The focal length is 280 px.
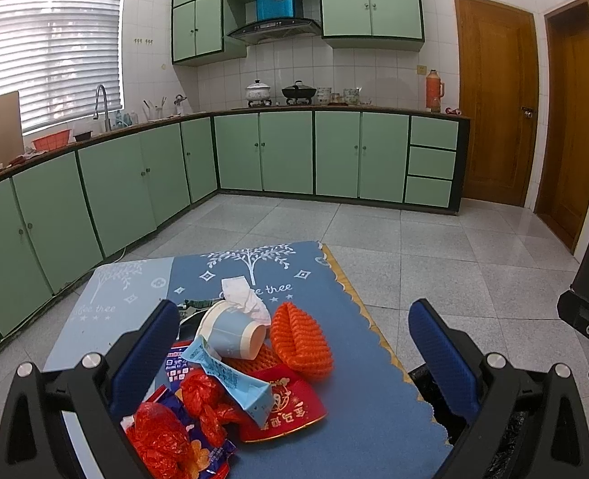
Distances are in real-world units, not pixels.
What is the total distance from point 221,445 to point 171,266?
43.7cm

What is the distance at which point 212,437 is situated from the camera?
0.696 feet

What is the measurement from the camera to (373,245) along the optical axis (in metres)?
1.658

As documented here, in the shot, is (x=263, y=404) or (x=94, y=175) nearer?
(x=263, y=404)

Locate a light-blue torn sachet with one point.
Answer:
(232, 383)

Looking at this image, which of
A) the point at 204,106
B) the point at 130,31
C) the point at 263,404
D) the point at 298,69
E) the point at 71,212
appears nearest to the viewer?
the point at 263,404

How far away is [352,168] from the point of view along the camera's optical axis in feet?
6.929

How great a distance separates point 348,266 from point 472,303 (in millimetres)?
684

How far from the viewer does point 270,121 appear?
2146 millimetres

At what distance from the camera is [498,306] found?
106.7 cm

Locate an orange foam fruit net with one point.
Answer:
(302, 339)

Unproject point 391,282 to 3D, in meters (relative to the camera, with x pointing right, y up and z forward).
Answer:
(0.482, -0.217, 1.330)

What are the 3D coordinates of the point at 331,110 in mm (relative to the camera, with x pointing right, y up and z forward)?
(280, 973, 1950)

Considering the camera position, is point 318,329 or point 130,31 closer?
point 318,329

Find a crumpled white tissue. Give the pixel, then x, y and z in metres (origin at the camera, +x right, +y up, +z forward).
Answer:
[243, 296], at (-0.078, -0.089, 0.422)

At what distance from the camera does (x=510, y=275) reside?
125.7 cm

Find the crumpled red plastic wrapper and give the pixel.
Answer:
[162, 444]

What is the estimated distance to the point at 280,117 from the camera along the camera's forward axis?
2.101 metres

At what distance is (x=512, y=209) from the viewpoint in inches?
82.92

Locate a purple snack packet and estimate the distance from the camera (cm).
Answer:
[214,459], 21.2 cm

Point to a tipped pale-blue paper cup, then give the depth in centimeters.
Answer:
[232, 333], 32.4 centimeters

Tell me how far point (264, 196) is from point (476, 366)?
98.67 inches

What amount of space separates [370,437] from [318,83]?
106.84 inches
